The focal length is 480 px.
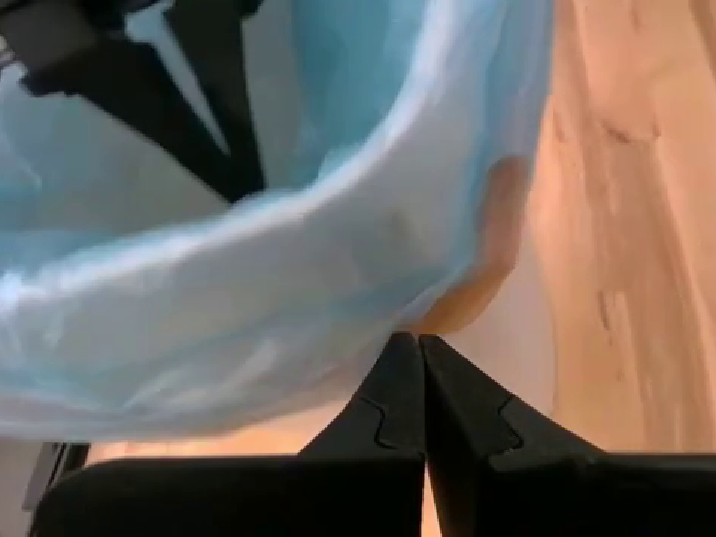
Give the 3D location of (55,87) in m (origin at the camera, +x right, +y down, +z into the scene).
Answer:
(-0.082, -0.050, 0.135)

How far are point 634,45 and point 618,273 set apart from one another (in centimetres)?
22.6

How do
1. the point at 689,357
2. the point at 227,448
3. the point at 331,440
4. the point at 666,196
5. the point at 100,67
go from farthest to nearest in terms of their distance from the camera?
the point at 227,448 → the point at 666,196 → the point at 689,357 → the point at 100,67 → the point at 331,440

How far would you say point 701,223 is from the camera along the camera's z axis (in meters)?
0.32

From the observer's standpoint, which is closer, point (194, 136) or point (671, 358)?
point (194, 136)

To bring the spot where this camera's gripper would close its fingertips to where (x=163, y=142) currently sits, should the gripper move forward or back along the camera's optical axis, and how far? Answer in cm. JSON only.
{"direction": "forward", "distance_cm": 4.6}

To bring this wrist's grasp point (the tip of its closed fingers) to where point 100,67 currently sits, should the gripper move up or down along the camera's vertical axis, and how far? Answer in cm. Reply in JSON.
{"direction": "up", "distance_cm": 7.6}

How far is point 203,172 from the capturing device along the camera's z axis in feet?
0.54

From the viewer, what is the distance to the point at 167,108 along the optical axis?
5.88 inches

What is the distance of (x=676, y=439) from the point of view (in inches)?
10.66

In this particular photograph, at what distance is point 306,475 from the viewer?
0.04 meters

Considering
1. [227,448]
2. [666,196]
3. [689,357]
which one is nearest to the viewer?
[689,357]

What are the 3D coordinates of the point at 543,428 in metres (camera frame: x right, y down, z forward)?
(0.024, 0.021, 0.062)

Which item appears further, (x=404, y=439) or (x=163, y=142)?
(x=163, y=142)

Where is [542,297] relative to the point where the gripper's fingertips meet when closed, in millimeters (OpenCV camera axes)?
(120, 1, 238)

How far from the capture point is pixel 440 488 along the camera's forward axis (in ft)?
0.27

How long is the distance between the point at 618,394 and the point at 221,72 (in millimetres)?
288

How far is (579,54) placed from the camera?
0.44 metres

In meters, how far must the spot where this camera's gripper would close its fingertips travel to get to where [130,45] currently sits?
0.12

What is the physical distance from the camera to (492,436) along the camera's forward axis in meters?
0.06

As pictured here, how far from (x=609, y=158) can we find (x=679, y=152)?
0.158 ft

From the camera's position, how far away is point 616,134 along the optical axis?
0.38m

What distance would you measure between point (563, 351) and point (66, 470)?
0.46 metres

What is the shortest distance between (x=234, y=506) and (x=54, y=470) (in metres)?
0.54

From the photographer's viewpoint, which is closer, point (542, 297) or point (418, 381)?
point (418, 381)

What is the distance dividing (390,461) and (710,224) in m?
0.37

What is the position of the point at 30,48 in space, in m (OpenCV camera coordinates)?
(-0.087, -0.059, 0.132)
